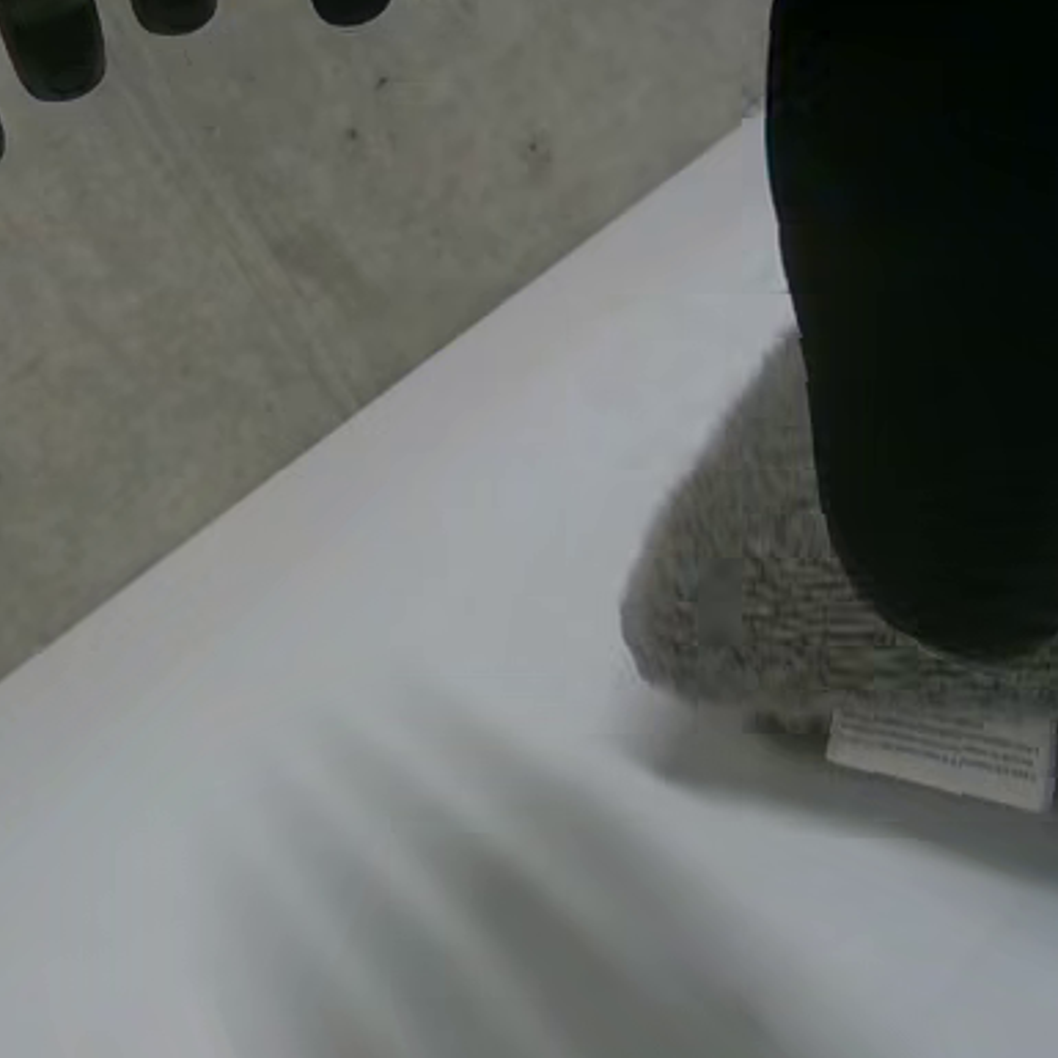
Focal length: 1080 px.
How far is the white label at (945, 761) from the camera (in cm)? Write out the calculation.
Physical span: about 4.5 cm
Opposite edges: (827, 754), (1057, 769)
Span in pixels = sqrt((1057 - 827)^2 + (769 - 754)^2) = 230 px
Depth = focal length * physical span / span in pixels = 1080 * 4.5 / 230 = 21.1 cm
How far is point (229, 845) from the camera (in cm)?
35.0
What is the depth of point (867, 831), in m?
0.220
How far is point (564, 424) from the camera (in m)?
0.498
